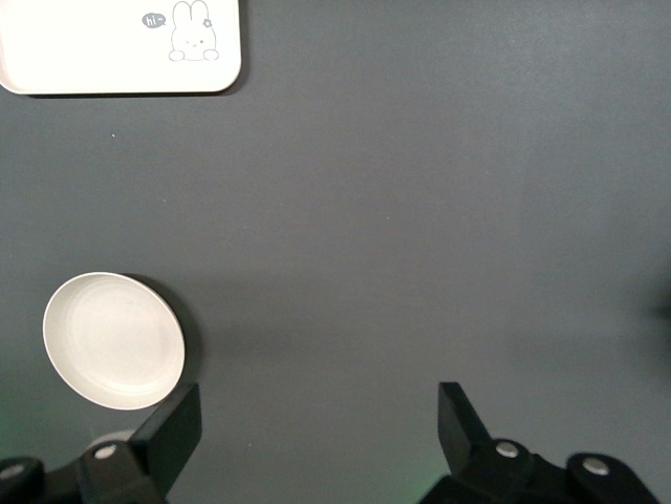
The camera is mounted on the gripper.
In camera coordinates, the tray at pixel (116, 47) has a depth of 47.0 centimetres.
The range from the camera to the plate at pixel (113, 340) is 55.8 centimetres.
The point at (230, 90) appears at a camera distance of 47.2 centimetres.
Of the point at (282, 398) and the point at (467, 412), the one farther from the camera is the point at (282, 398).
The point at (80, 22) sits 46.7 centimetres from the camera.
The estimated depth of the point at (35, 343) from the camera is 58.0 centimetres.
